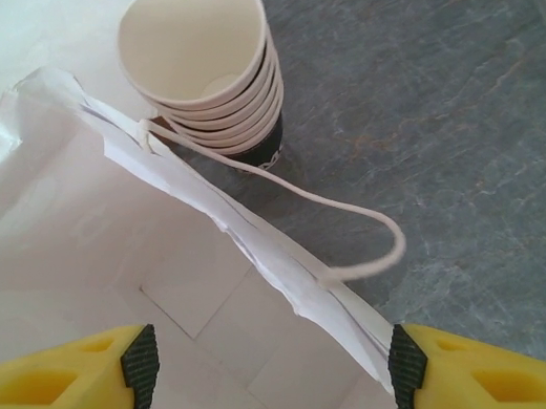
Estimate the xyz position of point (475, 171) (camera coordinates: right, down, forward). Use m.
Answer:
(0.185, -0.030, 0.375)

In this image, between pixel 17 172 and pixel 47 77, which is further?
pixel 17 172

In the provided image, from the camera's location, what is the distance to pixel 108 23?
413mm

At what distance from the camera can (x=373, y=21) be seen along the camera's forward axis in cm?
42.1

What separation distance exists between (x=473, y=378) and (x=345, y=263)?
0.310 metres

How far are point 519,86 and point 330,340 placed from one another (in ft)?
0.974

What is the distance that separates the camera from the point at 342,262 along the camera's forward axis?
0.376 metres

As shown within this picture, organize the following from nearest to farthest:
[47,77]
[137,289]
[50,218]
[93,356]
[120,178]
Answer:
[93,356], [47,77], [50,218], [120,178], [137,289]

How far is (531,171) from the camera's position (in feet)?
1.207

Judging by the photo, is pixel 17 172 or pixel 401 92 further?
pixel 401 92

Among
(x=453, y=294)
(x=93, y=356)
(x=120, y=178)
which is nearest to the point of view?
(x=93, y=356)

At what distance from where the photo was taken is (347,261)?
0.376m

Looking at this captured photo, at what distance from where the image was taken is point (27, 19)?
42.7cm

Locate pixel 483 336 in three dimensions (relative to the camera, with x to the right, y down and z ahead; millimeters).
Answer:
(177, 111, 347)

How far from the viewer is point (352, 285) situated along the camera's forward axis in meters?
0.370

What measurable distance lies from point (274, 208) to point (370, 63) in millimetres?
177

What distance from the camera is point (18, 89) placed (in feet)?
0.488

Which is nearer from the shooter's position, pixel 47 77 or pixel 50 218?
pixel 47 77

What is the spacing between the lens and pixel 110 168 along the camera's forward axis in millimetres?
240

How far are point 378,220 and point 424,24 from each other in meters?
0.210

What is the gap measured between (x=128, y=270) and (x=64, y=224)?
122mm

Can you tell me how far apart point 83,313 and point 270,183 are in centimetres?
19.8

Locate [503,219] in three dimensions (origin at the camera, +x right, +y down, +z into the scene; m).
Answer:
(0.204, 0.013, 0.363)
